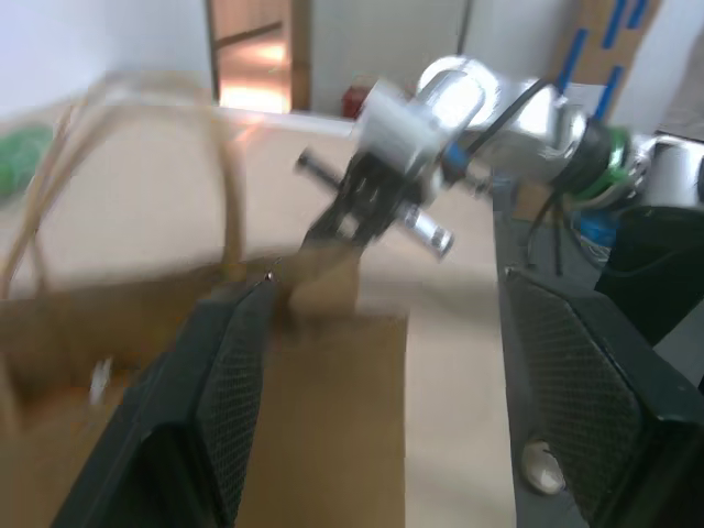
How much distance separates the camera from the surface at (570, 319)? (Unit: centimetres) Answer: 7.4 centimetres
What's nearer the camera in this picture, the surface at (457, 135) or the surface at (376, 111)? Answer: the surface at (376, 111)
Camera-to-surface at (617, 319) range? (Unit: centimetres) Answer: 7.1 centimetres
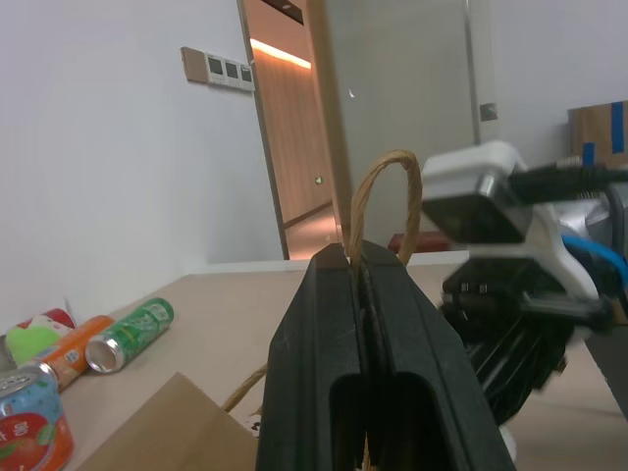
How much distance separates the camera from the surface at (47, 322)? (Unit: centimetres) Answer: 55.0 centimetres
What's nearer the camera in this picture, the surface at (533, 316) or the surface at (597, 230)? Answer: the surface at (533, 316)
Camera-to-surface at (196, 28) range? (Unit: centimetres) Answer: 100.2 centimetres
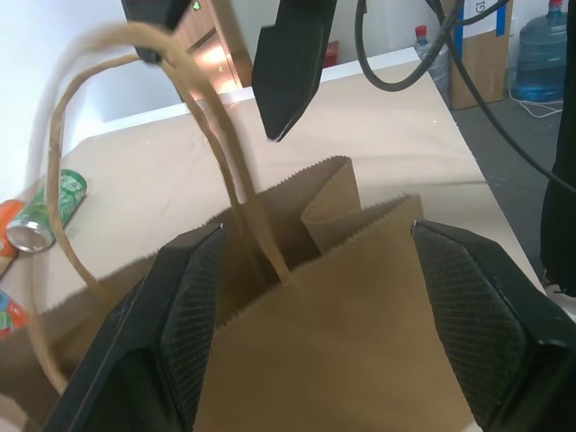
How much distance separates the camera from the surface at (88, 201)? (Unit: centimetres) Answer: 55.3 centimetres
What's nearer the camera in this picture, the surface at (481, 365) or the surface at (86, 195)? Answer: the surface at (481, 365)
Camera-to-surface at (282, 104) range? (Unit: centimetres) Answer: 14.6 centimetres
